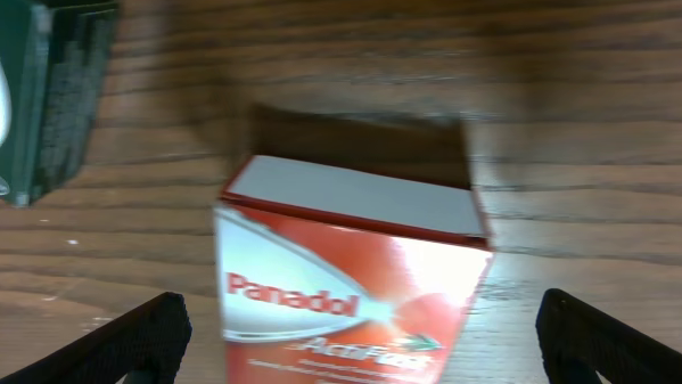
Question: I'm teleoperating. How do I nudge the gripper in its own frame to get to the small green Zam-Buk box near 50,17? I need it in inches. Round it. Leave out the unit. Use signs: + is right and down and forward.
Answer: [-3, -3, 1]

Question: Need depth of the red box near 354,254 from the camera. I need it in inches. Round it. Leave out the unit.
Answer: 4

